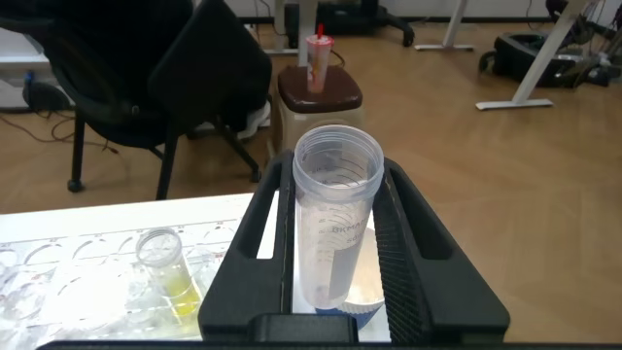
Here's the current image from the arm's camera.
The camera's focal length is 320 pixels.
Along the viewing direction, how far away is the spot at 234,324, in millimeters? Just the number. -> 79
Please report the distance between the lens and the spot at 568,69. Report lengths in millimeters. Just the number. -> 2165
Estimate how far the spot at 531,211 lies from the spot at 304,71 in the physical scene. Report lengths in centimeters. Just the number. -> 117.7
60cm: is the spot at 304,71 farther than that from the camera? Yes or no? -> Yes.
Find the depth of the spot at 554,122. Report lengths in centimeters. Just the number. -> 194.7
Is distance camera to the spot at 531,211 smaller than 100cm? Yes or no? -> No.
